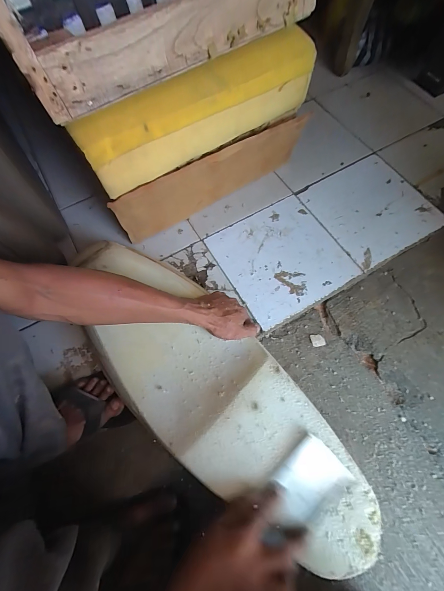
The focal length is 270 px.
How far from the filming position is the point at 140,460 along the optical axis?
547mm

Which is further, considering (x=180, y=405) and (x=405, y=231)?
(x=405, y=231)

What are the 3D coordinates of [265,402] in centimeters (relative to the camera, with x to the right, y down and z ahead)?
(7.1, 17.4, 44.0)

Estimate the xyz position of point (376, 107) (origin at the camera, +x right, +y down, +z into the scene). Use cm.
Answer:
(51.9, -63.2, 91.3)

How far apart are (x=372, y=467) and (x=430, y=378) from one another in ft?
0.72

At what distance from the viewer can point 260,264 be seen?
2.205 feet

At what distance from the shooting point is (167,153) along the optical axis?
0.53 metres

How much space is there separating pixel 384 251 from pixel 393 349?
0.24 metres

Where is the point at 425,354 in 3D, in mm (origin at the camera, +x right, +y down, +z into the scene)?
(438, 128, 584)

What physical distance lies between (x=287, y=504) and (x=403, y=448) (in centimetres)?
28.1

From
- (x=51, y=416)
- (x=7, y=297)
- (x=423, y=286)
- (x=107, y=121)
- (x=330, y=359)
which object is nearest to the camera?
(x=7, y=297)

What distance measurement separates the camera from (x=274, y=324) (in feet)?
2.03

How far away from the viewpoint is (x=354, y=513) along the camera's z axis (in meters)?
0.39

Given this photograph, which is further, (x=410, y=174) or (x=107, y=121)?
(x=410, y=174)

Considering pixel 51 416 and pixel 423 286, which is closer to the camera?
pixel 51 416

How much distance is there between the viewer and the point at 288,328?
624 mm

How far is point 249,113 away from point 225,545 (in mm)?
736

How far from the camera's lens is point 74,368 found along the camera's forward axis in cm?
58.8

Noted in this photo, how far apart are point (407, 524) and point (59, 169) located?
45.43 inches

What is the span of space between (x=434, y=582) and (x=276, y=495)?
32.4 cm

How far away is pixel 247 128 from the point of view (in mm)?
603

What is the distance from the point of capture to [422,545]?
1.512 feet

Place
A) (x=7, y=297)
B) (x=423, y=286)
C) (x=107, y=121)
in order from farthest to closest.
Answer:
(x=423, y=286), (x=107, y=121), (x=7, y=297)
